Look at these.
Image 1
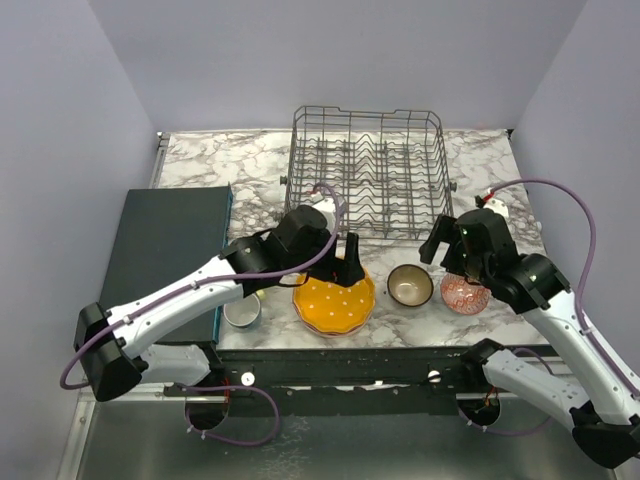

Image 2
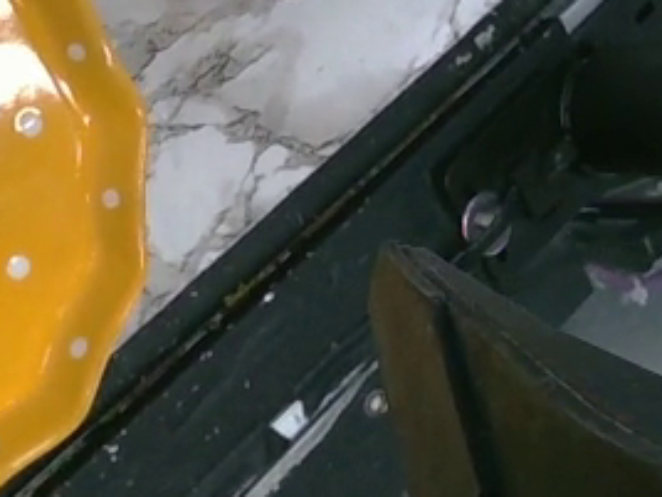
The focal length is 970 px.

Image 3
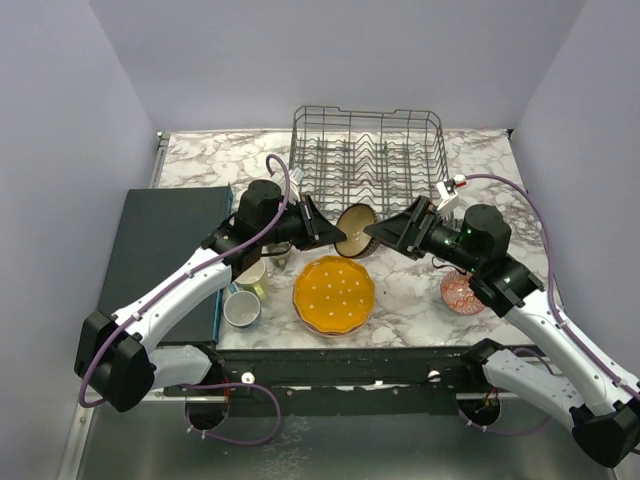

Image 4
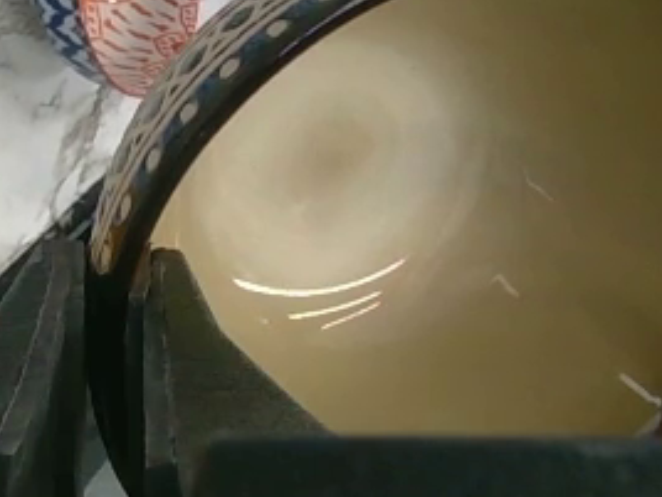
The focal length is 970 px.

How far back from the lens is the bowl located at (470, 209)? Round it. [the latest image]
Approximately 19cm
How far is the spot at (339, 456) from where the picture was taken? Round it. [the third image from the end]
Approximately 44cm
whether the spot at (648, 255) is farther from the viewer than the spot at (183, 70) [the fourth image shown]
Yes
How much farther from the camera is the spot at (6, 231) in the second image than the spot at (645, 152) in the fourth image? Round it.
11cm
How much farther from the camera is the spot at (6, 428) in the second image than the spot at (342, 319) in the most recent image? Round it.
10cm
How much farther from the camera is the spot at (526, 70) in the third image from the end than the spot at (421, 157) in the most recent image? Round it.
29cm
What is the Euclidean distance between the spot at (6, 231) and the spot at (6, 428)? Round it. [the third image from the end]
Approximately 6cm
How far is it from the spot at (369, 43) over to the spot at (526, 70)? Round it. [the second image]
Approximately 10cm
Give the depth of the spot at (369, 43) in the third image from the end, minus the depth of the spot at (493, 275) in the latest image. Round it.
23cm
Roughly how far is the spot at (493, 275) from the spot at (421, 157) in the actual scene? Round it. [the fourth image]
Approximately 3cm
